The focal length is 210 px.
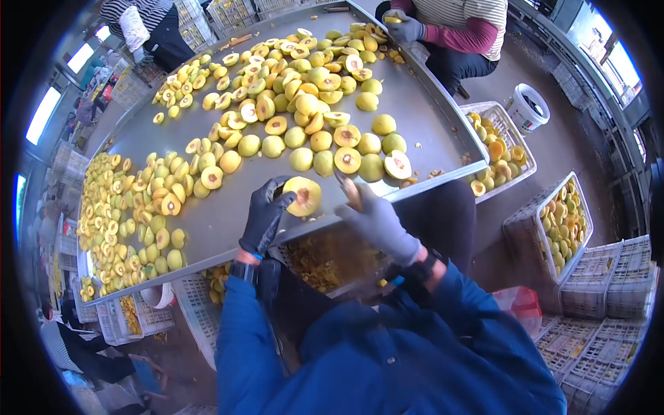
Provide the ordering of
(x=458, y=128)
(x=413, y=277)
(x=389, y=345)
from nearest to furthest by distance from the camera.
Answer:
(x=389, y=345)
(x=413, y=277)
(x=458, y=128)

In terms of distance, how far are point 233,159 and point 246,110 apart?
15.5 cm

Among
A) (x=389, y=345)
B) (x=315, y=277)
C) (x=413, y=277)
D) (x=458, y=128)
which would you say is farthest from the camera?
(x=315, y=277)

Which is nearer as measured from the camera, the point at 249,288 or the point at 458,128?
the point at 249,288

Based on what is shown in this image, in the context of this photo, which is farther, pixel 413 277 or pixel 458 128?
pixel 458 128

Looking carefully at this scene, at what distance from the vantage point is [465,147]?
50.6 cm

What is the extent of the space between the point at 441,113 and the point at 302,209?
491 millimetres

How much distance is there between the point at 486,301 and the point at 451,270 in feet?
0.281

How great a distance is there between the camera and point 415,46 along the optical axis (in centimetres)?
81.8

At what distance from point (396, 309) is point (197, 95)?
1.051 meters

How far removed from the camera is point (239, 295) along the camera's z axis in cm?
32.2

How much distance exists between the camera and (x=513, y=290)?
0.561m

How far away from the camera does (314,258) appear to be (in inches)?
27.46

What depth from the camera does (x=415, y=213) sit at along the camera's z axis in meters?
0.445

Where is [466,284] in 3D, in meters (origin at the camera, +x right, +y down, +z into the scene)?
(0.201, 0.114, 0.289)

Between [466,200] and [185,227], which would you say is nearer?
[466,200]

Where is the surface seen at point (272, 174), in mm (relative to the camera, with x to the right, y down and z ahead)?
(-188, -108, 548)

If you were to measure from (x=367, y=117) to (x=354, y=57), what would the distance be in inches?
8.60

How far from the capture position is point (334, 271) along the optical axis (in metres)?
0.682

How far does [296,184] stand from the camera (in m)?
0.403

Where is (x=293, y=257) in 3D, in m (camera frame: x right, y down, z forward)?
(-0.165, 0.149, 0.708)

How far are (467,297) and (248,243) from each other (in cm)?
38.0

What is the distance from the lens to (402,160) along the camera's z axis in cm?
46.7
